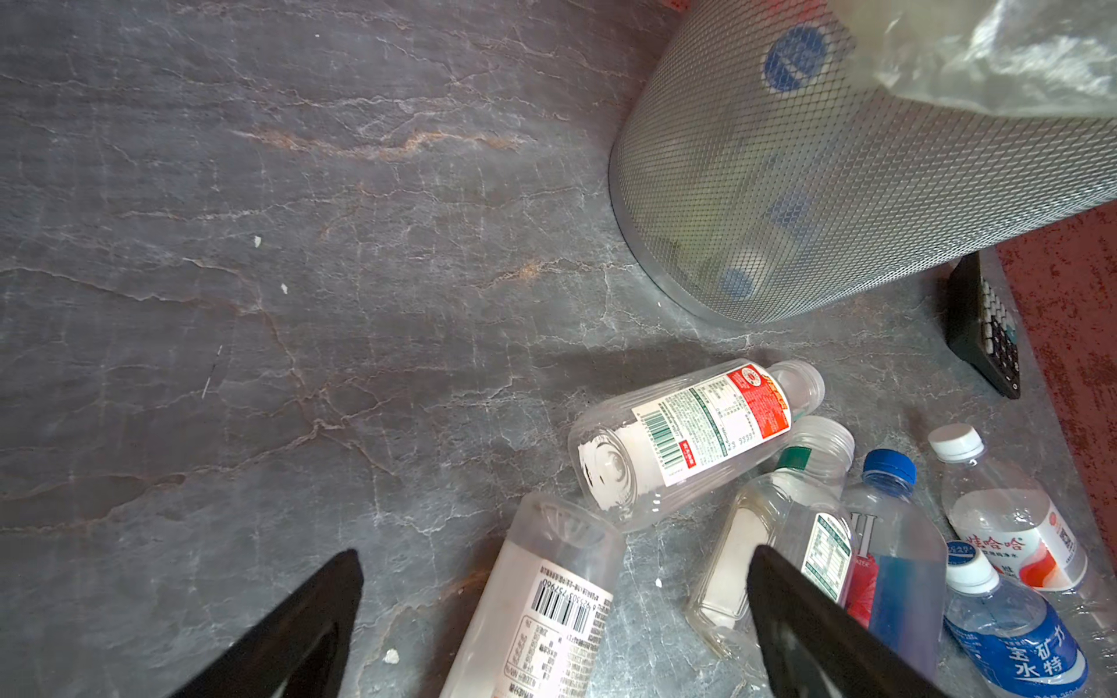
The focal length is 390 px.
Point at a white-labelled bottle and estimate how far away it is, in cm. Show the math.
Location: (537, 626)
Edge pixels: (483, 591), (600, 640)
Apparent size = √((600 - 483)² + (640 - 591)²) = 127 px
Physical size ≈ 5.6 cm
Depth = focal length · physical size / apparent size = 390 · 5.6 / 127 = 17.2 cm
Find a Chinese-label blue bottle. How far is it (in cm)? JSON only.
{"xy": [1006, 626], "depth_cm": 28.3}
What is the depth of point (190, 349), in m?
0.19
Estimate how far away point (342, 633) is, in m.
0.09
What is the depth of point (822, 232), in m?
0.23
